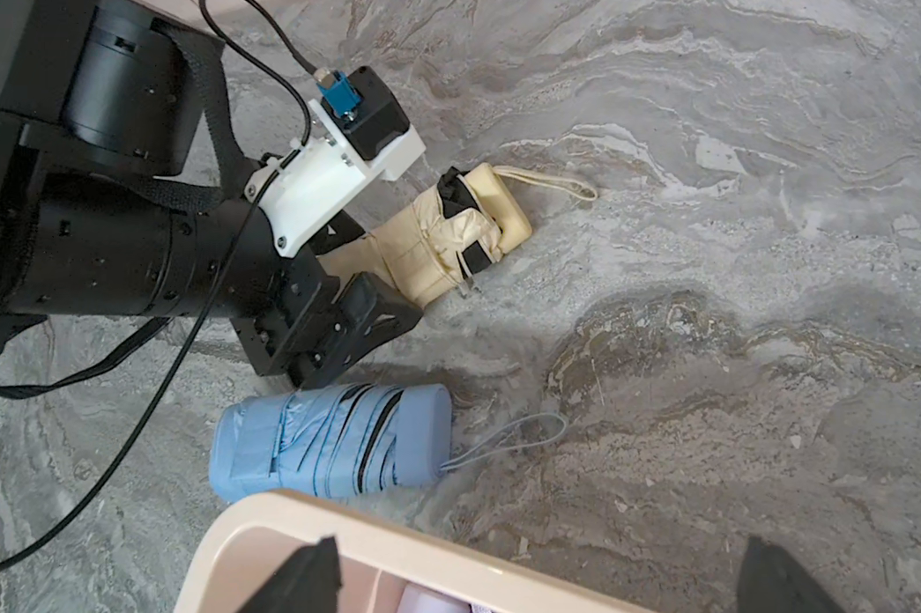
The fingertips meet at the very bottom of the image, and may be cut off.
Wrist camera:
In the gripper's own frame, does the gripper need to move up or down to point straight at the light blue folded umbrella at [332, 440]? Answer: down
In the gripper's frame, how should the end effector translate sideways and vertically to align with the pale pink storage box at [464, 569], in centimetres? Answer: 2.7cm to the left, 8.7cm down
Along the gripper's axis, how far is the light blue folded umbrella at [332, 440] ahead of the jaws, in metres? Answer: approx. 0.202m
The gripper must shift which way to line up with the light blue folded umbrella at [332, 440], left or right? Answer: left
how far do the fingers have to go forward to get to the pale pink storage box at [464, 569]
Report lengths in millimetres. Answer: approx. 64mm
